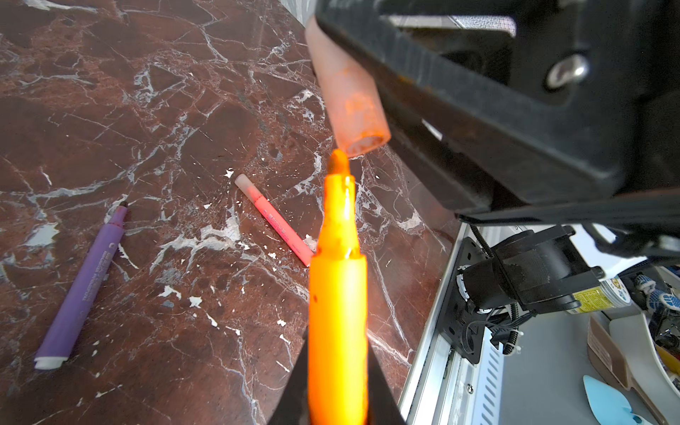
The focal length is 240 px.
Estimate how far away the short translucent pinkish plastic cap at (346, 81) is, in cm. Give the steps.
Physical size ≈ 1.5 cm
Edge pixels: (320, 90), (370, 75)
Size in pixels = √((370 - 320)² + (90 - 75)²) = 52 px
Depth = focal length × physical size / size in pixels = 240 × 1.5 / 52 = 6.9 cm
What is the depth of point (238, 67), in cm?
39.4
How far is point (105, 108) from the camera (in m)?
0.26
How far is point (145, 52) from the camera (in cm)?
32.3
